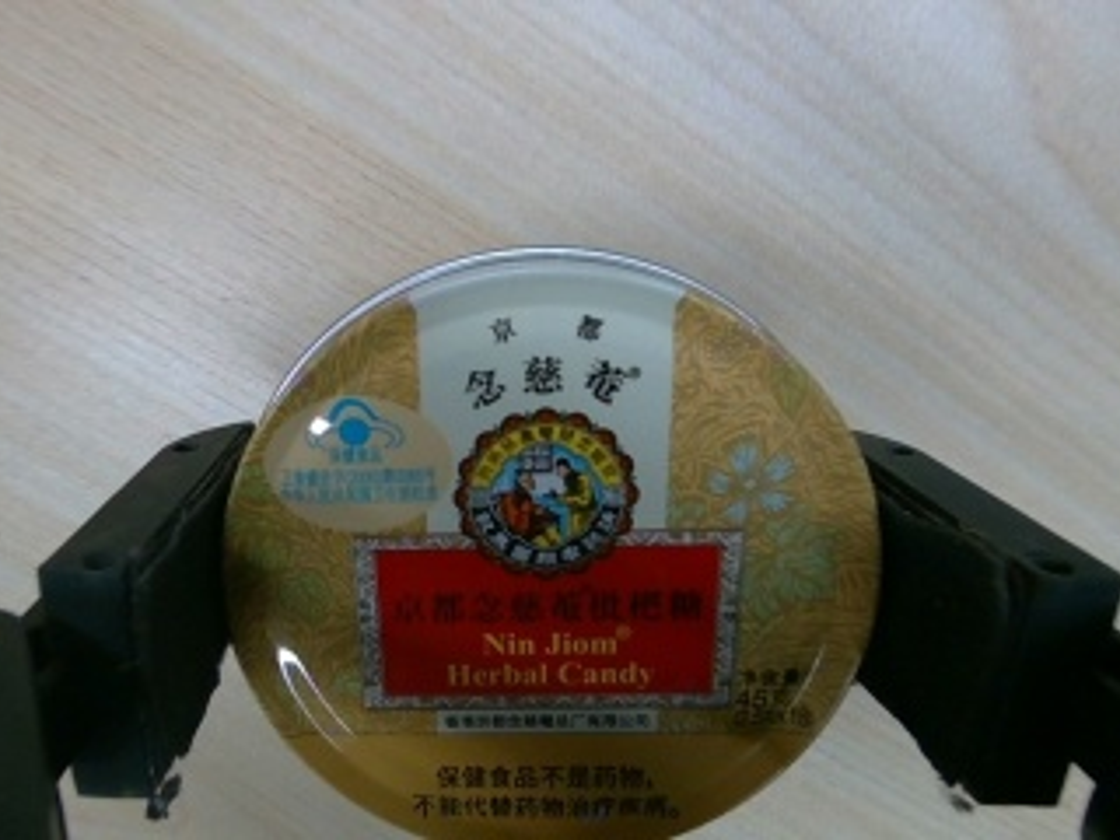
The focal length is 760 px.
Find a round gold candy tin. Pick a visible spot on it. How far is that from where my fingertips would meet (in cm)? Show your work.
Where the fingertips would meet: at (520, 477), depth ≈ 11.2 cm
Round gold candy tin: at (551, 533), depth ≈ 6.9 cm
Ahead = object depth - fingertip depth = 6.9 - 11.2 = -4.3 cm
Right of the fingertips ≈ -0.1 cm
Down from the fingertips ≈ 0.2 cm
Straight-line distance = sqrt(ahead^2 + right^2 + down^2) = sqrt((-4.3)^2 + (-0.1)^2 + 0.2^2) = 4.3 cm
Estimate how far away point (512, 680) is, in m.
0.07
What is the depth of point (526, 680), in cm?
7.2
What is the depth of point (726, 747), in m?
0.07
